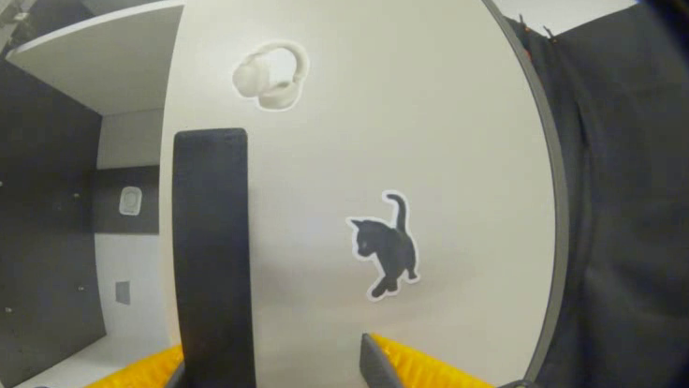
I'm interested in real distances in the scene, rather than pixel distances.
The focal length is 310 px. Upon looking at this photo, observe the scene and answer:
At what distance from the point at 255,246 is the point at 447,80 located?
0.164m

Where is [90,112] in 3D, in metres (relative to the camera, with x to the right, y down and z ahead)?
(-0.389, -0.162, 0.331)

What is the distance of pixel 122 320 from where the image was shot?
1.095 feet

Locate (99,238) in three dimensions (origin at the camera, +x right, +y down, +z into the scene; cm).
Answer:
(-37.5, 7.3, 34.4)

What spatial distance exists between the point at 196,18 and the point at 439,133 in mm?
174

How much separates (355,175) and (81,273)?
0.428m

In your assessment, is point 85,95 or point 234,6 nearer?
point 234,6

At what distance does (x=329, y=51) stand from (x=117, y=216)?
1.361ft

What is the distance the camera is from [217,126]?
0.141 meters

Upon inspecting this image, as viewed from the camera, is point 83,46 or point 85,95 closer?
point 83,46

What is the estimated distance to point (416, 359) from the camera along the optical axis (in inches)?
4.45

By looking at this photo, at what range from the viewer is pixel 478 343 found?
16.0 centimetres

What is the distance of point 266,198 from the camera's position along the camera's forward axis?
0.467ft

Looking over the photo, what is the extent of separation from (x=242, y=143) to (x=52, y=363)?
40.8 centimetres

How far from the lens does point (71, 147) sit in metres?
0.290

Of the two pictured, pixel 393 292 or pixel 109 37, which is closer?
pixel 393 292

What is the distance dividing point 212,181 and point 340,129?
0.078 metres

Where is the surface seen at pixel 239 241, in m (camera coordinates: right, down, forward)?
(-0.037, 0.019, 0.100)

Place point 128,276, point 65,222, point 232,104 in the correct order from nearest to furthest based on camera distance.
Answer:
point 232,104 → point 65,222 → point 128,276

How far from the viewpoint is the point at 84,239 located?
315 mm

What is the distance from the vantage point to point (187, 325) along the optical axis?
0.299 feet

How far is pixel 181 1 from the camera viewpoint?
0.621 ft

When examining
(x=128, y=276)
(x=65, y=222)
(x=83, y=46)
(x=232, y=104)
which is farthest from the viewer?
(x=128, y=276)
